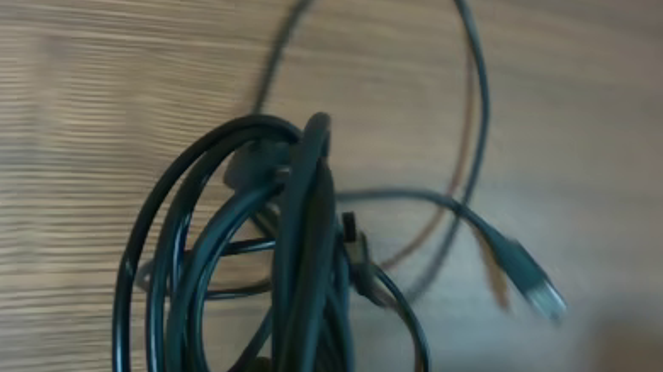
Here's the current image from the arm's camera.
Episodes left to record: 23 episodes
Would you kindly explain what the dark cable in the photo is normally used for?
A cable like this is normally used to carry power or data between electronic devices.
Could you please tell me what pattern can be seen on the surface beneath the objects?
A streaky wood-grain pattern
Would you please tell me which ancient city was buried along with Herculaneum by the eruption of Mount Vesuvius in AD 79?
The Roman city of Pompeii was buried along with Herculaneum by that eruption.
how far is the spot at pixel (96, 343) from the spot at pixel (412, 293) in real life
(Unit: centimeters) Round it.
14
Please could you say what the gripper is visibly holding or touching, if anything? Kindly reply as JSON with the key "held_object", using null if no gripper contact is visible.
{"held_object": null}
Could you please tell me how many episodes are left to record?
23 episodes
what's the real distance the coils at pixel (230, 276) to the spot at pixel (11, 204)
(Unit: centimeters) Round it.
8
Which lies at a shorter distance from the camera: the spot at pixel (594, 63) or the spot at pixel (213, 342)?
spot at pixel (213, 342)
